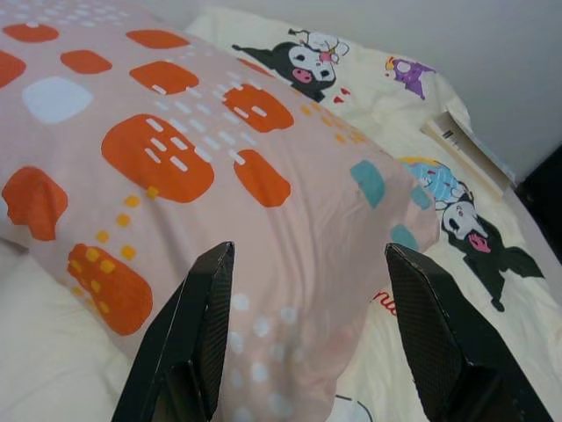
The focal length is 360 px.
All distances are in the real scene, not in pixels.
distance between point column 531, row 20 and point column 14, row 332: 1116 millimeters
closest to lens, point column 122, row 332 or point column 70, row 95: point column 122, row 332
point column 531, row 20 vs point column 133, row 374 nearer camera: point column 133, row 374
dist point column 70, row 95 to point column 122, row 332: 203 millimeters
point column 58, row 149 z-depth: 268 millimeters
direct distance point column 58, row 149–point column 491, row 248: 570 millimeters
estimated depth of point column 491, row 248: 541 millimeters
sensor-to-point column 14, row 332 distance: 279 millimeters
